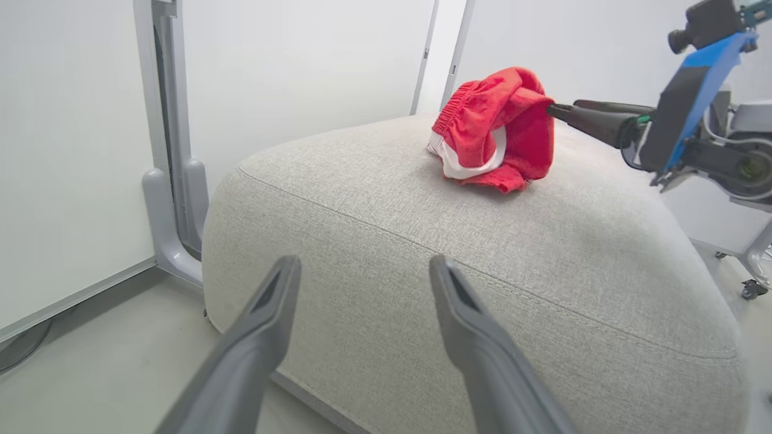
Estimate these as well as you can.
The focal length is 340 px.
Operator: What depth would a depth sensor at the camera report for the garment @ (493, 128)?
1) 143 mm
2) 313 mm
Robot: 2) 313 mm
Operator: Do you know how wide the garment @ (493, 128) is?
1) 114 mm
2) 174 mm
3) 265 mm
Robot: 1) 114 mm
